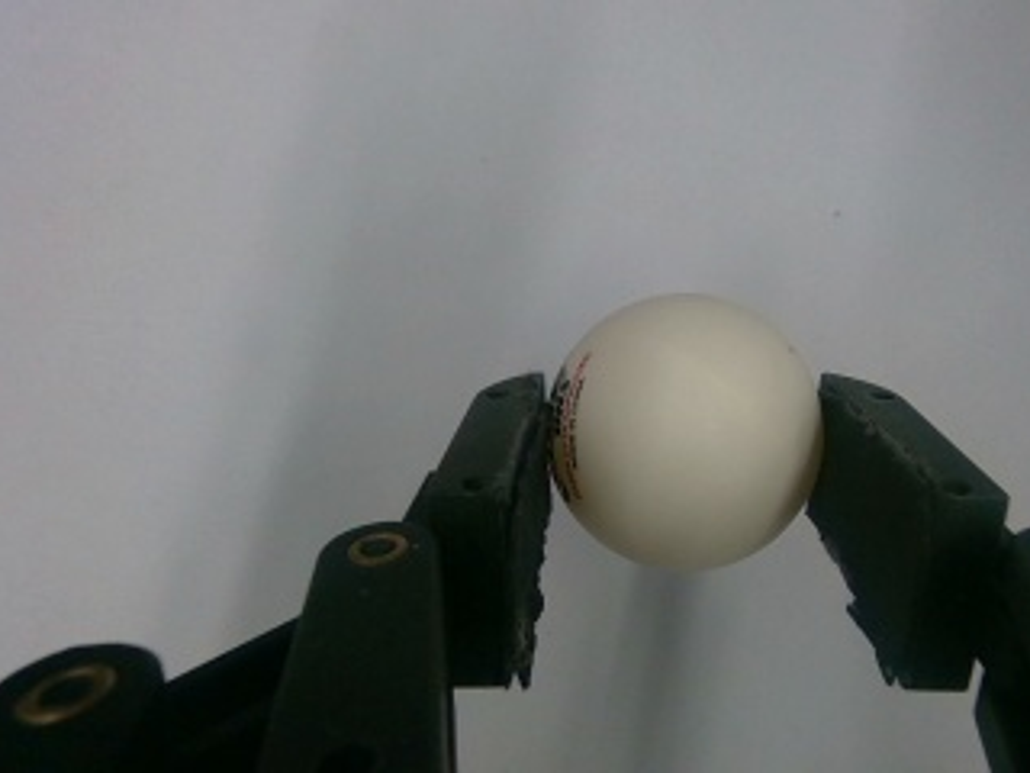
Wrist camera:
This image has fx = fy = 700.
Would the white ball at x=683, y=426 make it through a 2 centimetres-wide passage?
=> Nope
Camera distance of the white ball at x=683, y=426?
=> The white ball at x=683, y=426 sits about 7.7 centimetres away.
